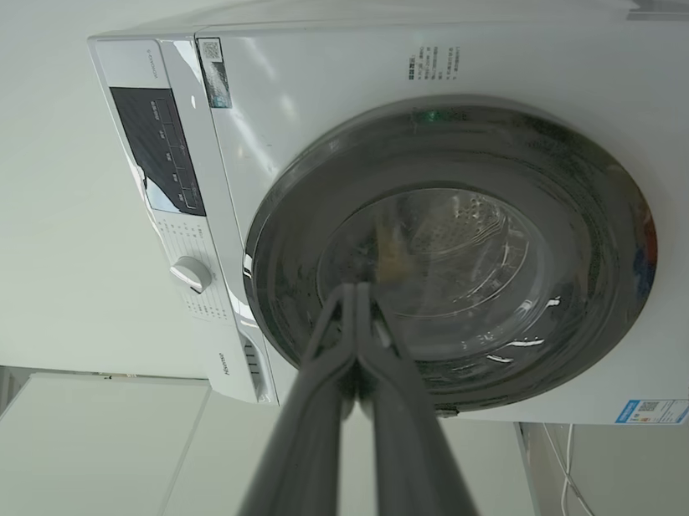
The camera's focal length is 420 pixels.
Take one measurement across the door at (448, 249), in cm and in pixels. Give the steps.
True span: about 45.1 cm
Endpoints: (269, 192), (639, 311)
Span in pixels = sqrt((639 - 269)^2 + (311 - 192)^2) = 389 px
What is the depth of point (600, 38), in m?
0.36
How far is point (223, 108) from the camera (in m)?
0.42
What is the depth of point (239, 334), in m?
0.64
